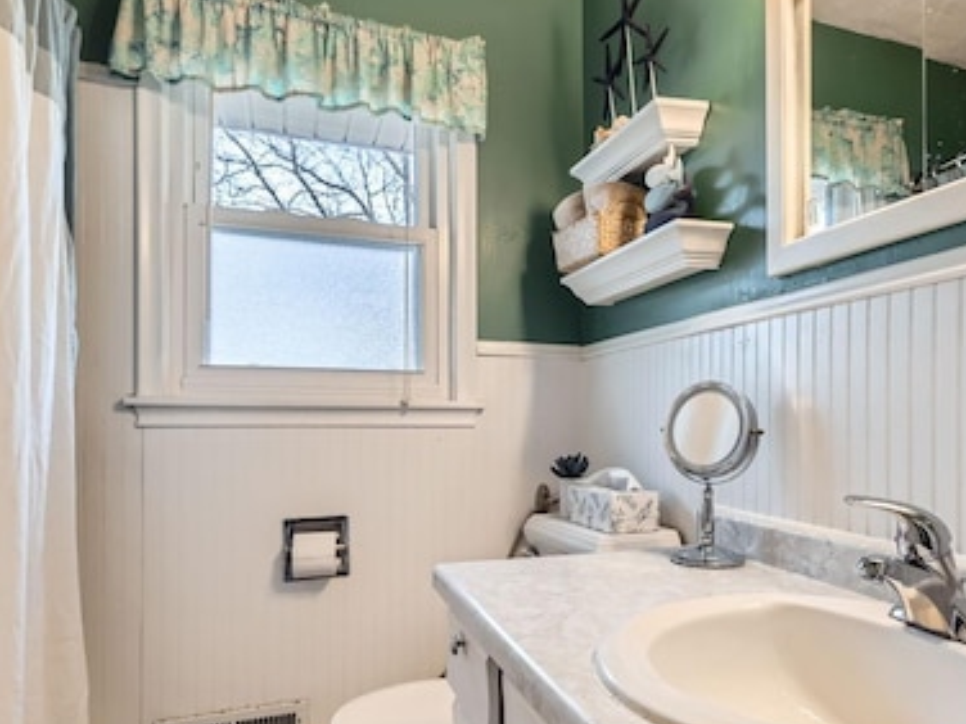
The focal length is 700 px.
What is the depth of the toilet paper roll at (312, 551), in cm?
175.7
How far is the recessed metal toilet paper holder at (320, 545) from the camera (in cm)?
179.3
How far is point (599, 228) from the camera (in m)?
1.67
